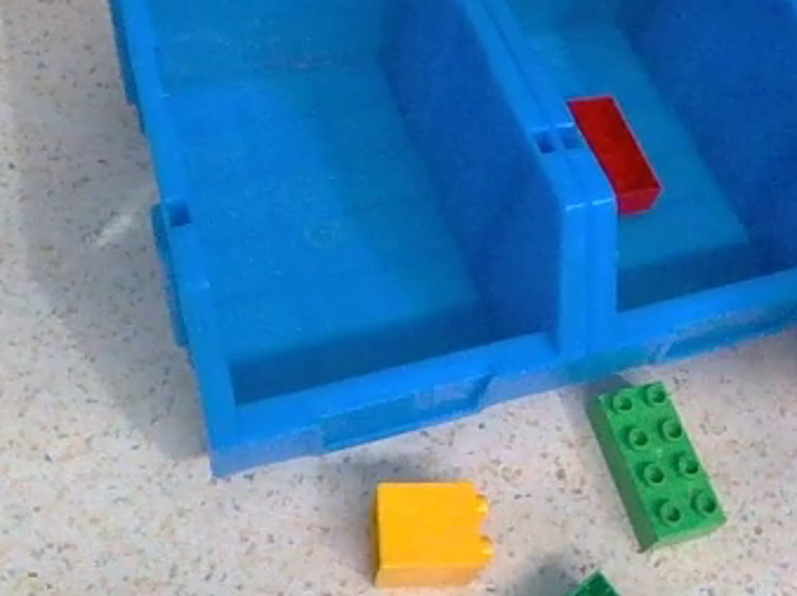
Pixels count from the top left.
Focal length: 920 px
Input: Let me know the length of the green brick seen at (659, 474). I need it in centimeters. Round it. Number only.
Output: 6
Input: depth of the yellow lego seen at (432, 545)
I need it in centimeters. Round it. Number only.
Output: 34
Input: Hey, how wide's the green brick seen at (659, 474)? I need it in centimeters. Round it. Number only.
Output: 3
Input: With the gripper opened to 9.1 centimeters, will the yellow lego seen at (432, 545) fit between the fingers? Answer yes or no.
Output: yes
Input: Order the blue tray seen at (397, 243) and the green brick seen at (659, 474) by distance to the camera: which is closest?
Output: green brick
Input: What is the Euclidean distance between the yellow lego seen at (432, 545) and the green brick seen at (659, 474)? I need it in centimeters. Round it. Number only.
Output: 10
